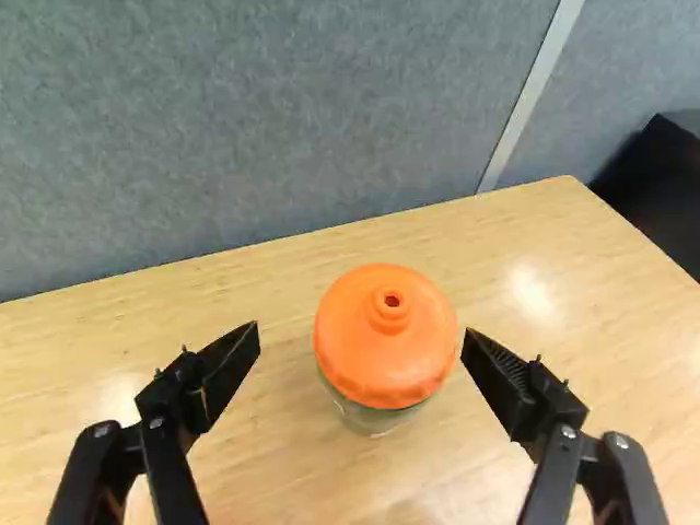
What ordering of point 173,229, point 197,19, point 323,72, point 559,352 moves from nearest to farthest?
point 197,19 → point 323,72 → point 559,352 → point 173,229

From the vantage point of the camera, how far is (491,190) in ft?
1.773

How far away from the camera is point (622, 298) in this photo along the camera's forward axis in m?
0.368

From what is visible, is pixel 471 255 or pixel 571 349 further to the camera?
pixel 471 255

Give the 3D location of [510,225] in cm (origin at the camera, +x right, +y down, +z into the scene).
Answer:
(26.0, -8.2, 44.5)

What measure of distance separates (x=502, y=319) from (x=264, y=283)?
0.330 m

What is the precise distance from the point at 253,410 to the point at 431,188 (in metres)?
0.443

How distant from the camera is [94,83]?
8.95 inches

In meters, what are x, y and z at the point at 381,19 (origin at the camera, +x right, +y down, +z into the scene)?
(0.023, -0.263, 0.263)

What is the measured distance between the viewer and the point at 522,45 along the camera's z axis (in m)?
0.328

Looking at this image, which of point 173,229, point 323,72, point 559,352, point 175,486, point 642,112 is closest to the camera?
point 175,486

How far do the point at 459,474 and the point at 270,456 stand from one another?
18.7cm

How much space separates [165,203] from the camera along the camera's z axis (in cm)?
33.9

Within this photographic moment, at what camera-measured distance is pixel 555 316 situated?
0.349 metres

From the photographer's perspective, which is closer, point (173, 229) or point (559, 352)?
point (559, 352)

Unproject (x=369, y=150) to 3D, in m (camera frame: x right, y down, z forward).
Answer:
(0.014, -0.179, 0.378)

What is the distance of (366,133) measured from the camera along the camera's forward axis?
0.357 metres

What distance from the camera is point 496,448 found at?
263 millimetres

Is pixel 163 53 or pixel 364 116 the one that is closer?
pixel 163 53

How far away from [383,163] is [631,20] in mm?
405

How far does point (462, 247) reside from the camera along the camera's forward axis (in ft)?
1.362

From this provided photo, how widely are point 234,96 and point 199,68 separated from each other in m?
0.037

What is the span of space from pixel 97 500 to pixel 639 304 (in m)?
0.562
